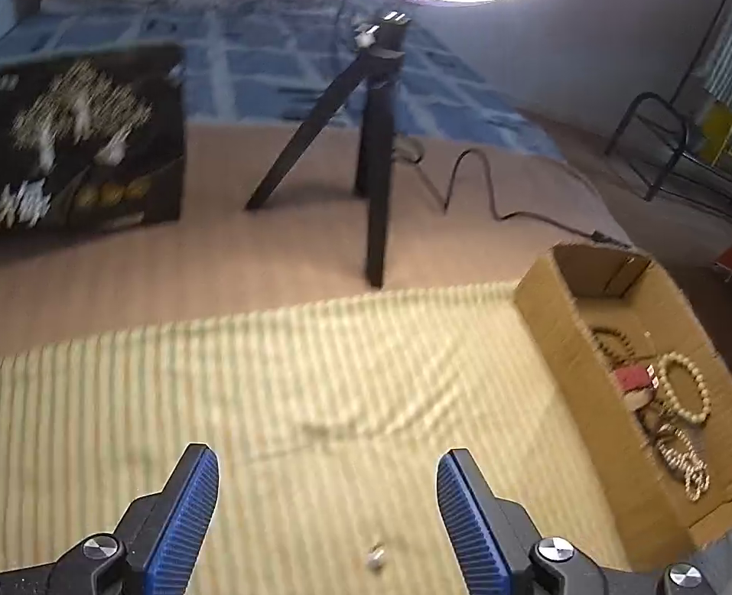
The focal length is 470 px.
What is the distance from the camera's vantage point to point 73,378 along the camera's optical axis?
9.48 inches

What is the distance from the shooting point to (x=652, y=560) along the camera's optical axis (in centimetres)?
24.0

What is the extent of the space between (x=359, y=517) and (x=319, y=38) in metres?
0.871

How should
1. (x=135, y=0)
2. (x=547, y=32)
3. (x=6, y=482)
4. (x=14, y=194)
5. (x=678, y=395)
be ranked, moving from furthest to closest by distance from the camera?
(x=547, y=32)
(x=135, y=0)
(x=678, y=395)
(x=14, y=194)
(x=6, y=482)

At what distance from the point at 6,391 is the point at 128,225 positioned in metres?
0.162

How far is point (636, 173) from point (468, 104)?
1.458m

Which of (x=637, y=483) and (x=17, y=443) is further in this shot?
(x=637, y=483)

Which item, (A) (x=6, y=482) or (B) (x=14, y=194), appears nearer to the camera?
(A) (x=6, y=482)

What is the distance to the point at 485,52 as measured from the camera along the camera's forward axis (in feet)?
5.412

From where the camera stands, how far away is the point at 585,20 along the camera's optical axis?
1.575 m

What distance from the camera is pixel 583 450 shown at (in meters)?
0.314

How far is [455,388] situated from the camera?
31.9cm

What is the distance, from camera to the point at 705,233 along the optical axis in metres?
1.723

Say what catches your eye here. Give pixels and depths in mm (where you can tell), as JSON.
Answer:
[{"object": "yellow striped cloth", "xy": [17, 466], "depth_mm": 195}, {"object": "dark printed bag", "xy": [40, 153], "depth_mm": 256}, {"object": "cream bead bracelet", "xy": [686, 390]}, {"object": "cardboard box", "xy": [567, 344], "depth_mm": 327}]

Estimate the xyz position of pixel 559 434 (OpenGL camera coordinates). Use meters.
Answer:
(0.144, -0.098, -0.317)

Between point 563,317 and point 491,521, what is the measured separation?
277mm

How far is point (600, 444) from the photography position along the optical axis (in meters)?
0.297

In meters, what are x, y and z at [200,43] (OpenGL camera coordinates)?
(-0.267, 0.434, -0.679)
